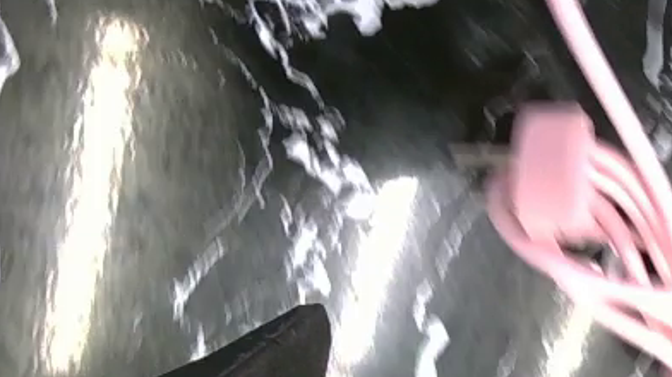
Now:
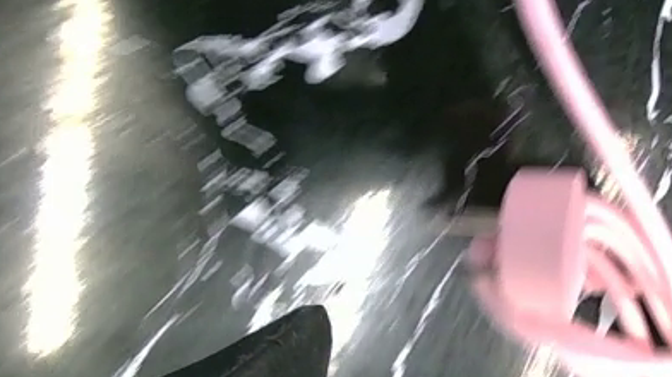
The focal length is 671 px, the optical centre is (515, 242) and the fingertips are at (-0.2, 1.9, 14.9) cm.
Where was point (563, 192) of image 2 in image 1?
[569, 127]
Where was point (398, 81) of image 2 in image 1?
[430, 39]
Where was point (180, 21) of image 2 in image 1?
out of view
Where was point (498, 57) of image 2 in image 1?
[517, 22]
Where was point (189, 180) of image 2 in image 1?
[251, 115]
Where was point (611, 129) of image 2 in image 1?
[617, 85]
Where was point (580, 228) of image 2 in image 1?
[587, 165]
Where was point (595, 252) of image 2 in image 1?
[601, 198]
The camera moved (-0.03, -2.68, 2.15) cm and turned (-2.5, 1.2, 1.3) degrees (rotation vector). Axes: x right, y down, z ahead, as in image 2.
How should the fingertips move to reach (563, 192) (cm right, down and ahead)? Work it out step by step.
In image 1: (569, 127)
Lens distortion: small
With the camera's turn undone = (569, 127) rotated by (2.5, -1.2, -1.3) degrees = (552, 96)
Disparity in y = 96 - 192 = -96 px
Pixels from centre = 96 - 242 = -146 px
Depth = (focal length * move down - pixels from centre * move ahead) / disparity = (671 * (-2.68) - (-146) * 2.15) / (-96) = (-1798.28 - (-313.9)) / (-96) = -1484.38 / (-96) = 15.5 cm
Right of the camera = (x - centre x) * depth / focal length = (563 - 515) * 15.5 / 671 = 1.1 cm
Down from the camera = (y - centre y) * depth / focal length = (192 - 242) * 15.5 / 671 = -1.2 cm
From the fingertips = (right, down, depth) - fingertips = (1.1, -1.2, 15.5) - (-0.2, 1.9, 14.9) = (1.3, -3.1, 0.6) cm
Would closing now pinch that exact spot? no
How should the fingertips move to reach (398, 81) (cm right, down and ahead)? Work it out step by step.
In image 1: (430, 39)
Lens distortion: small
With the camera's turn undone = (430, 39) rotated by (2.5, -1.2, -1.3) degrees = (409, 8)
Disparity in y = 8 - 81 = -73 px
Pixels from centre = 8 - 242 = -234 px
Depth = (focal length * move down - pixels from centre * move ahead) / disparity = (671 * (-2.68) - (-234) * 2.15) / (-73) = (-1798.28 - (-503.1)) / (-73) = -1295.18 / (-73) = 17.7 cm
Right of the camera = (x - centre x) * depth / focal length = (398 - 515) * 17.7 / 671 = -3.1 cm
Down from the camera = (y - centre y) * depth / focal length = (81 - 242) * 17.7 / 671 = -4.2 cm
From the fingertips = (right, down, depth) - fingertips = (-3.1, -4.2, 17.7) - (-0.2, 1.9, 14.9) = (-2.9, -6.1, 2.8) cm
Would closing now pinch that exact spot? no
